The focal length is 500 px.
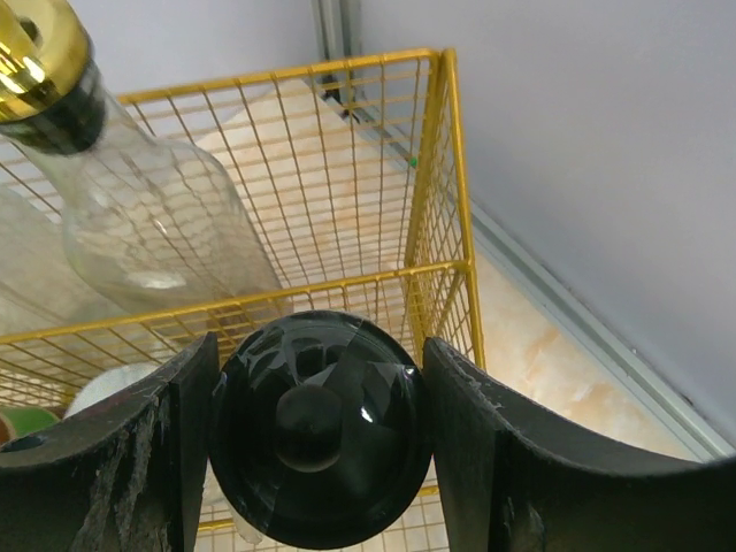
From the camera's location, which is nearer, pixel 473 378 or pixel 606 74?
pixel 473 378

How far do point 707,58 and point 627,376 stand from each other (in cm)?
23.0

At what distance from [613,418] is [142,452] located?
35.6 centimetres

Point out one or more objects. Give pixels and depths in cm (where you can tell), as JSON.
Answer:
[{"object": "clear glass bottle", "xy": [137, 219]}, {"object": "dark-capped jar", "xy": [315, 460], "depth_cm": 12.4}, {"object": "gold wire rack", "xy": [436, 173]}]

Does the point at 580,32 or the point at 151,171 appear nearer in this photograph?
the point at 151,171

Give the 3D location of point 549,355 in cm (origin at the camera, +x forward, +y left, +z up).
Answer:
(37.6, -13.3, -5.9)

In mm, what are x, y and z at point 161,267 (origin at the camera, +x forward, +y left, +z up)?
(180, 77, 3)

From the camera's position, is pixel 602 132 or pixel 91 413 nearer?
pixel 91 413

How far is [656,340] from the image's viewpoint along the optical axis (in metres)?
0.382

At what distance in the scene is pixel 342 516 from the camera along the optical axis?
0.131 m

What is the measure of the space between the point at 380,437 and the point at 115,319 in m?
0.113

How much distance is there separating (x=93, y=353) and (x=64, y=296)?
2.7 cm

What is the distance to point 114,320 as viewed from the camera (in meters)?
0.182

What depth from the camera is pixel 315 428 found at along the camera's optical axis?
124mm

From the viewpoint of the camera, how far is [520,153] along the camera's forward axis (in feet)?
1.242

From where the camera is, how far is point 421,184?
0.259 meters

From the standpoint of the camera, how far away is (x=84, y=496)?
0.062 metres

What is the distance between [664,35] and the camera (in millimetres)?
240
